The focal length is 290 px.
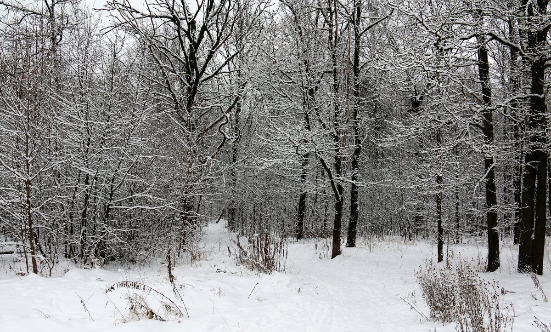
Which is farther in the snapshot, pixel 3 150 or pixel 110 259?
pixel 110 259

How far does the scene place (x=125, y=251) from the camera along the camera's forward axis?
7.43 meters

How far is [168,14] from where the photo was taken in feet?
32.1

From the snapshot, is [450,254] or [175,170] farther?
[450,254]

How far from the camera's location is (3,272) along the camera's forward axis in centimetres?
542

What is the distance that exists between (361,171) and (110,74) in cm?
1291

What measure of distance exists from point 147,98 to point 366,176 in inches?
564

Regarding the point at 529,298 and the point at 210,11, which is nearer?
the point at 529,298

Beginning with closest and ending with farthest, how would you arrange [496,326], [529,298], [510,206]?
[496,326] → [529,298] → [510,206]

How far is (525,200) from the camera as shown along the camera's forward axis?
7.01 metres

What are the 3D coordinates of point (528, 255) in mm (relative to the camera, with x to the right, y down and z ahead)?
(5888, 2076, 6855)

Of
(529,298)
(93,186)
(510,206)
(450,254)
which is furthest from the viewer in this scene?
(510,206)

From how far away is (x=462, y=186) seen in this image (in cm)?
973

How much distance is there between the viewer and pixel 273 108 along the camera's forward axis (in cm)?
1066

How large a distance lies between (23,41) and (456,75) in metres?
9.71

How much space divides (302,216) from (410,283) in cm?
849

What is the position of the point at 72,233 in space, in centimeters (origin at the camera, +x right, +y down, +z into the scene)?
(-452, 151, 656)

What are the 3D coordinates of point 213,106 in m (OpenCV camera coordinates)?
(-2.08, -1.98, 9.84)

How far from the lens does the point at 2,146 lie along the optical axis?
16.9 feet

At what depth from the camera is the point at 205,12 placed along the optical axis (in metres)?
9.94

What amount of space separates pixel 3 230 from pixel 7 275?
206cm

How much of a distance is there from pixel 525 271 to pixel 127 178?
9436 mm

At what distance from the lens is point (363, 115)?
42.1ft
